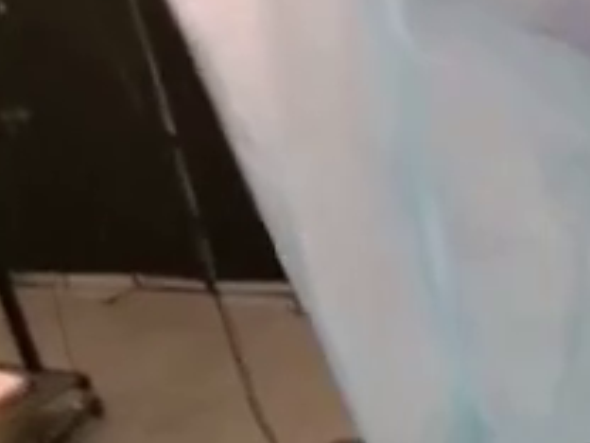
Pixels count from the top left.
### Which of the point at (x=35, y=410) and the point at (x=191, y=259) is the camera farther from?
The point at (x=191, y=259)

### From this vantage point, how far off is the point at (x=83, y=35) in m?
Roughly 3.69 m

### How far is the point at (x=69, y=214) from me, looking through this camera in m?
Roughly 4.02 m

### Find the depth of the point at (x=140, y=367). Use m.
Roughly 3.40 m

